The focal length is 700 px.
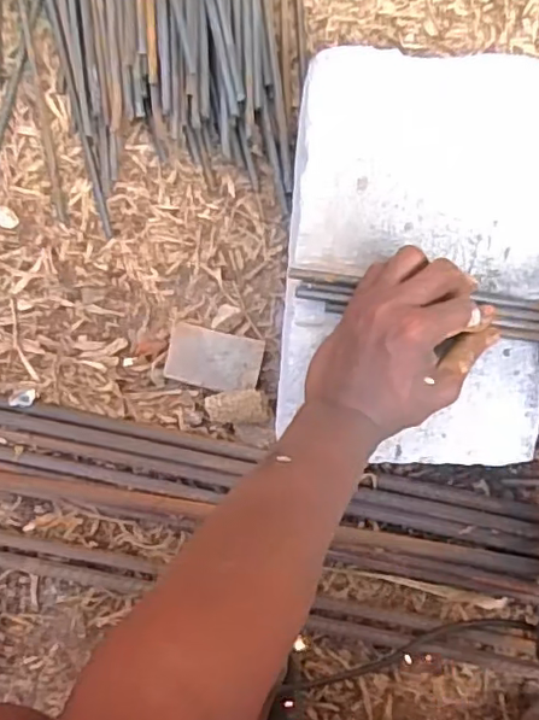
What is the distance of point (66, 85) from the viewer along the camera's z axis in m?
0.638

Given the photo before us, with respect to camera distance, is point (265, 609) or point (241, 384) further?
point (241, 384)

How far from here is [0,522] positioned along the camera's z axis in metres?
0.609

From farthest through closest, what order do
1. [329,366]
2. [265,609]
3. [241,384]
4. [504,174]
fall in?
1. [241,384]
2. [504,174]
3. [329,366]
4. [265,609]

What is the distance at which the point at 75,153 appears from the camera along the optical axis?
0.636 metres

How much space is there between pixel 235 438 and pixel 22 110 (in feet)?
1.156

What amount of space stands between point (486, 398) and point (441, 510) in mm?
118

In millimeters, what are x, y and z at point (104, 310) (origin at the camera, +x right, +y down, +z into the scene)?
(-150, -44, 633)

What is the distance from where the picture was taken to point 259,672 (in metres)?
0.298

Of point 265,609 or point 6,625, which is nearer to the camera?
point 265,609

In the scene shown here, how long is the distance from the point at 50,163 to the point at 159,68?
0.129 m

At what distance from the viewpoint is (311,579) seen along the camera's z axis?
362 millimetres

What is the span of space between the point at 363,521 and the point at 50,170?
0.418m

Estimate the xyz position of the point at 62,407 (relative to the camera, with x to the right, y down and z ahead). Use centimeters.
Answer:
(-18.4, 4.2, 61.1)

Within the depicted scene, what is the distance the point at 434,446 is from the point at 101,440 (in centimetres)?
28.2

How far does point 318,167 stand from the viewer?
0.550 meters

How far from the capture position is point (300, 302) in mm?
540

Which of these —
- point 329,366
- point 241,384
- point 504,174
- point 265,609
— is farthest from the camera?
point 241,384

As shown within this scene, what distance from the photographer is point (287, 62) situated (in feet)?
2.117

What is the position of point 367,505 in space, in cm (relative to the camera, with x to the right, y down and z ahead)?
(8.4, 12.6, 60.2)

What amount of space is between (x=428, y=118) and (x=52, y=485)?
0.434 m

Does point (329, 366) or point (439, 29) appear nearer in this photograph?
point (329, 366)

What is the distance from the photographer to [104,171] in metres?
0.634
